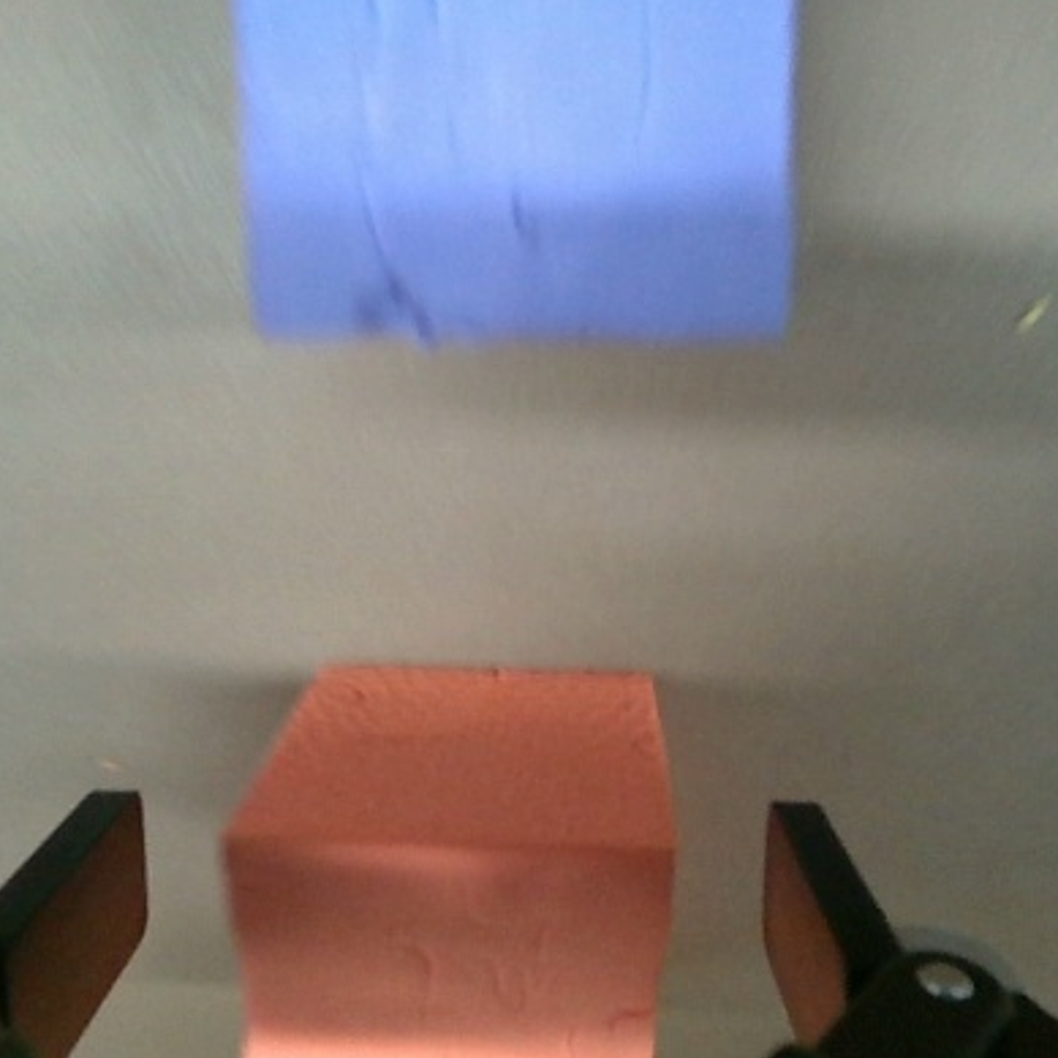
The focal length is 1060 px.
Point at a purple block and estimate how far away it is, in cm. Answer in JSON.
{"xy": [515, 69], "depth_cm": 11.7}
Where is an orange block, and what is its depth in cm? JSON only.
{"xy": [455, 874], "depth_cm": 13.6}
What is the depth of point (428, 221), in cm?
12.1
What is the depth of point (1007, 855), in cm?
19.5
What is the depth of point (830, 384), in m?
0.18
